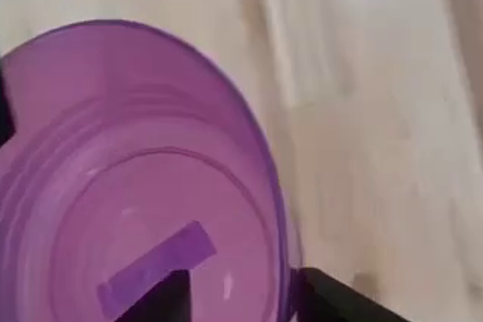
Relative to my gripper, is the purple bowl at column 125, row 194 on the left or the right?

Looks like left.

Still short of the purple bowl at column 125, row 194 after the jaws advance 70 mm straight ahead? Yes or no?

no

